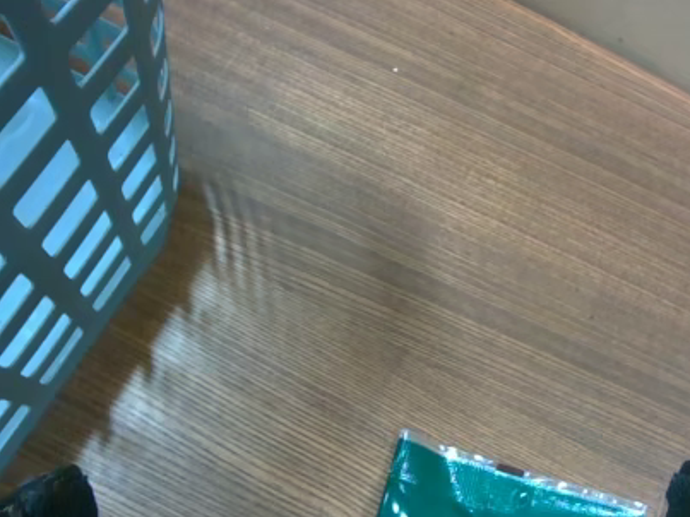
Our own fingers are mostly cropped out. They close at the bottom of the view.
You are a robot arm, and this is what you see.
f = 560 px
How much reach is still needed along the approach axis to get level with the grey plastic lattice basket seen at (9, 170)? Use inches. about 3 in
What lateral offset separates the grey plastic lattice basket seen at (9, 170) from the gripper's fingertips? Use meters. 0.10 m left
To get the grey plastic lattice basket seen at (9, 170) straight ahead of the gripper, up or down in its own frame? up
